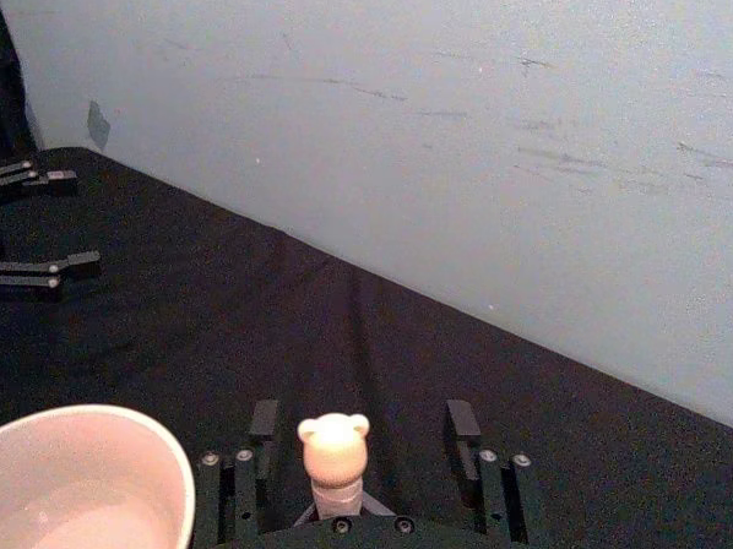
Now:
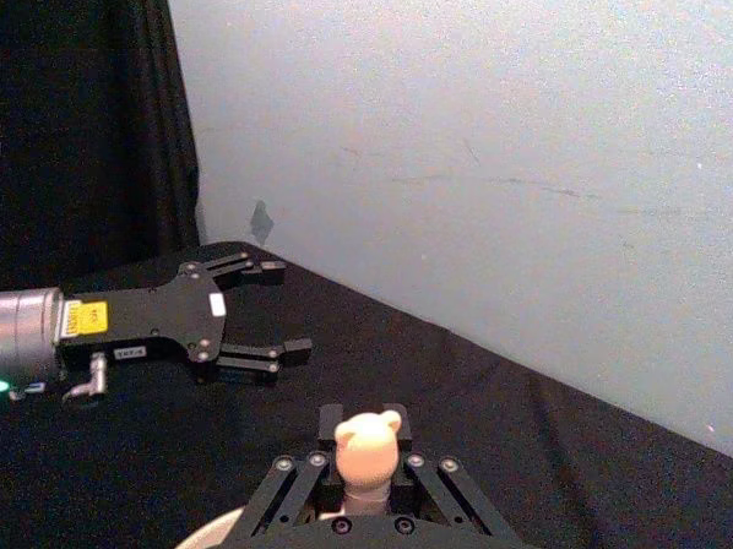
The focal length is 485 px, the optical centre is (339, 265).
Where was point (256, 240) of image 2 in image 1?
[96, 145]
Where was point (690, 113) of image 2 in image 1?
[473, 15]
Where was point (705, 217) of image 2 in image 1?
[485, 119]
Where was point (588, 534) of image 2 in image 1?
[371, 403]
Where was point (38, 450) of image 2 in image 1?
out of view
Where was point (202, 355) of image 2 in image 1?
out of view
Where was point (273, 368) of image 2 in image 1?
[54, 283]
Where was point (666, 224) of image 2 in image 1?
[456, 126]
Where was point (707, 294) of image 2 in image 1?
[487, 191]
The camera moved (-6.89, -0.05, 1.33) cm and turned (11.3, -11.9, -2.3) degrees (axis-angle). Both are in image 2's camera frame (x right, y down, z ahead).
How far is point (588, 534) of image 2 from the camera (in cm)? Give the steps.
Same point in image 1: (371, 403)
Lens distortion: small
Corrected for the turn = (371, 403) rotated by (-11.3, 11.9, 2.3) degrees = (474, 525)
Shift in x = 474 − 588 = -114 px
Pixels from centre = 474 − 339 = 135 px
Depth = (focal length × move right − pixels from centre × move ahead) / shift = (485 × (-6.89) − 135 × 1.33) / (-114) = (-3341.65 − 179.55) / (-114) = -3521.2 / (-114) = 30.9 cm
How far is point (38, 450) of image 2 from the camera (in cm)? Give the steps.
Same point in image 1: out of view, so can't triangulate
Estimated depth ≈ 38.1 cm
